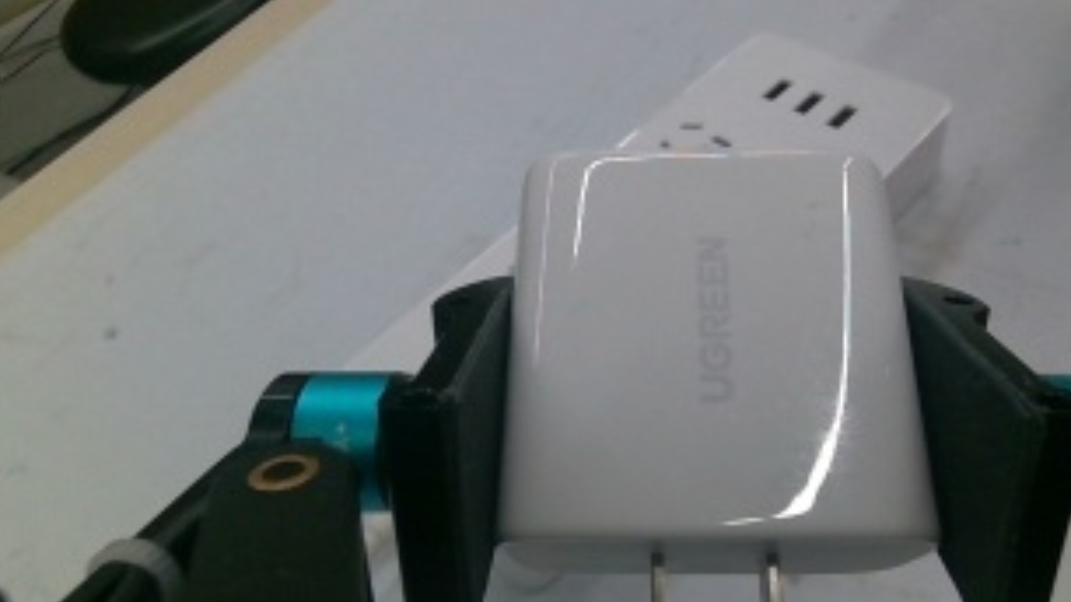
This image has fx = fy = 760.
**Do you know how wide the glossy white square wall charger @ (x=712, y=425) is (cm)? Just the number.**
5.0

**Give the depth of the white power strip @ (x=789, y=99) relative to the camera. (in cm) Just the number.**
27.7

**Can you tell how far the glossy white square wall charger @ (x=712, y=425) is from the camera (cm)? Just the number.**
9.1

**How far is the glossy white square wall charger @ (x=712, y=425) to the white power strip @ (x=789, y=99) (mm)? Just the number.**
214

